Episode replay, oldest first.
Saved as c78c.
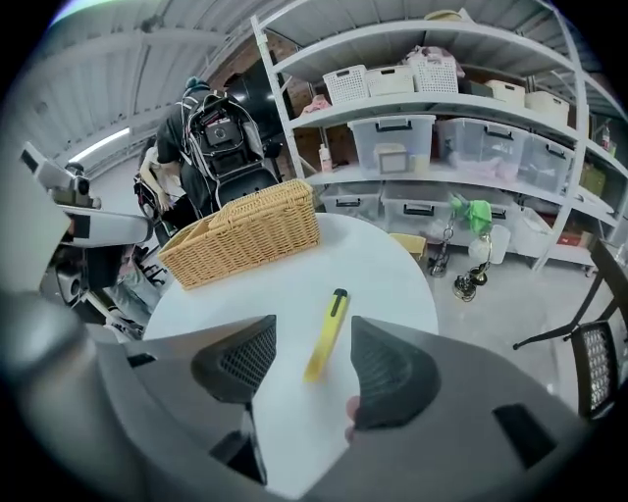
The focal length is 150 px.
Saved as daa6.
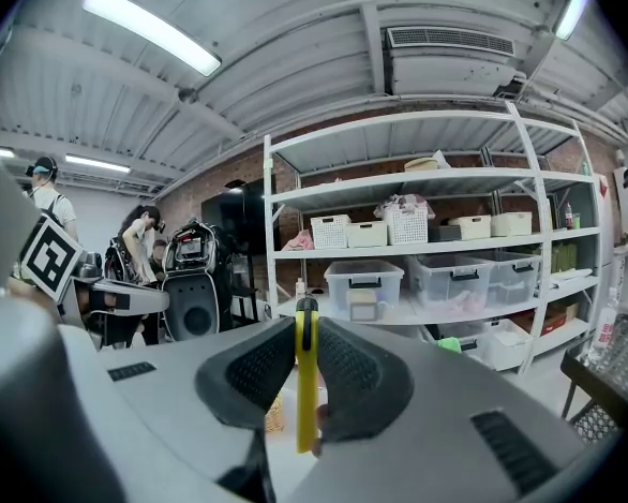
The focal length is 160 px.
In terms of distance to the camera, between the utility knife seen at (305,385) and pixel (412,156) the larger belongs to pixel (412,156).
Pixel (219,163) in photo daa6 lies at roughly 228cm from the camera.
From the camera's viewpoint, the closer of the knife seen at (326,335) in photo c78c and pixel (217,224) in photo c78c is the knife seen at (326,335) in photo c78c.
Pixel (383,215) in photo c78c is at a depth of 96cm.
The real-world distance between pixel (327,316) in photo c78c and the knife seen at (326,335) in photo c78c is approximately 2cm.
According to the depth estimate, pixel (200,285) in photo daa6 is 78cm from the camera.
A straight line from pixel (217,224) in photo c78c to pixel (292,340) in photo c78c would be 19cm long.
